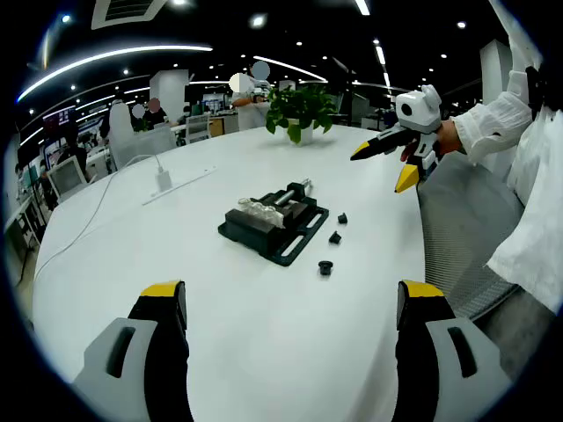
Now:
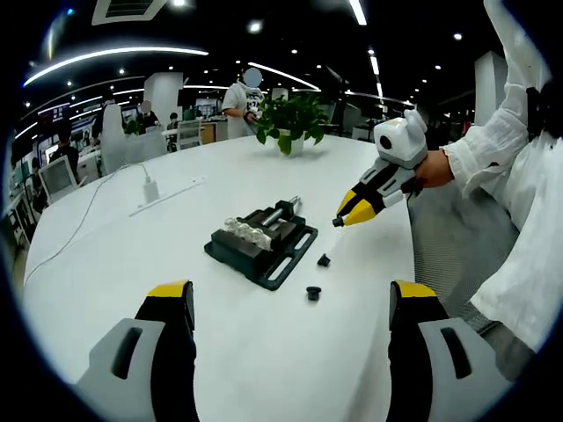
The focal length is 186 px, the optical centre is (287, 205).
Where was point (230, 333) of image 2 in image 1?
[243, 308]
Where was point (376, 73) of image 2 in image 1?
[383, 63]
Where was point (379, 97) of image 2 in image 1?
[387, 86]
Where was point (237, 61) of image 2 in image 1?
[243, 56]
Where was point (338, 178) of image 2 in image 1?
[347, 163]
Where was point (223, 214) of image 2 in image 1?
[237, 196]
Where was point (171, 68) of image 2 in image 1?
[175, 65]
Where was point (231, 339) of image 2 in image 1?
[244, 314]
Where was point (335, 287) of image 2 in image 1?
[347, 262]
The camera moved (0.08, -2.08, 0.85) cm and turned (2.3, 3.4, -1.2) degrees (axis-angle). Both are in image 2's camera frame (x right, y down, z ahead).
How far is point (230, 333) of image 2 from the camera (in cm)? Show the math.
Same point in image 1: (243, 308)
Lens distortion: too large to triangulate
Depth by eye: about 16.0 cm
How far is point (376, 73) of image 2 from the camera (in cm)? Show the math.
Same point in image 1: (383, 63)
Lens distortion: too large to triangulate
Depth by eye: about 363.2 cm
